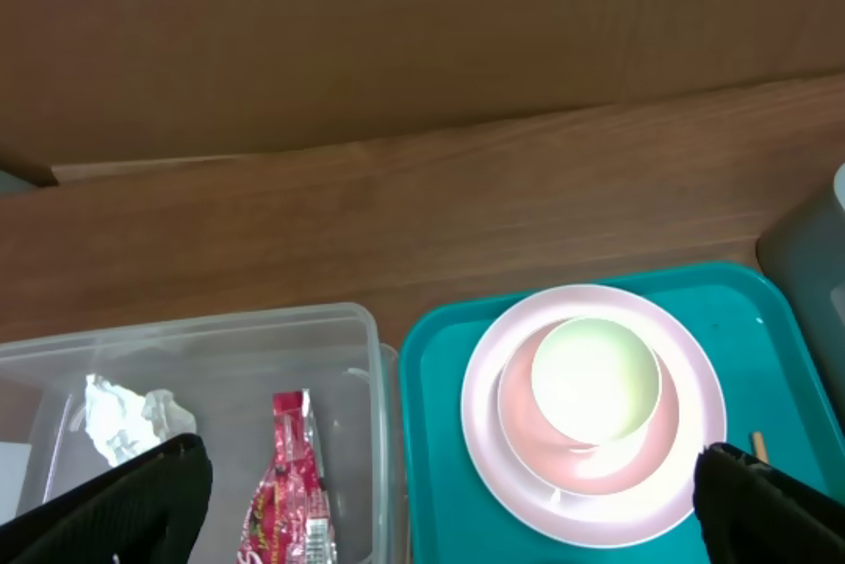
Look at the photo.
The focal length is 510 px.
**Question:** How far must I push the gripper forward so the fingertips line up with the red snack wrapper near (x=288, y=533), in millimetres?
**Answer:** 172

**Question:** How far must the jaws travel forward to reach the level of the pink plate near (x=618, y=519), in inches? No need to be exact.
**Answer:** 7

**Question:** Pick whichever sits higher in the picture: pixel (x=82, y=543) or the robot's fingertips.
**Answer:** the robot's fingertips

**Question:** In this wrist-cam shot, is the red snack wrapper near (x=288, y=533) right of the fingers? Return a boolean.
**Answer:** false

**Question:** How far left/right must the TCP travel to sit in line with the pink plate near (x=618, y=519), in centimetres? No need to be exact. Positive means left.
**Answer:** -11

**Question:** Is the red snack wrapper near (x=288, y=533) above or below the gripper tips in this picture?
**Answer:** below

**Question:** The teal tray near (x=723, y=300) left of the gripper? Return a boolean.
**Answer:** false

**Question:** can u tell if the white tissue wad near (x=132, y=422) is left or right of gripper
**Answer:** left

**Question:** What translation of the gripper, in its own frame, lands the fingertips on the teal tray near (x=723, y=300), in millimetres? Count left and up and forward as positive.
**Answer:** (-213, -116, 285)

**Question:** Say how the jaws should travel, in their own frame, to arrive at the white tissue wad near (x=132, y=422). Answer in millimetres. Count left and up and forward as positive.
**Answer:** (231, -175, 209)

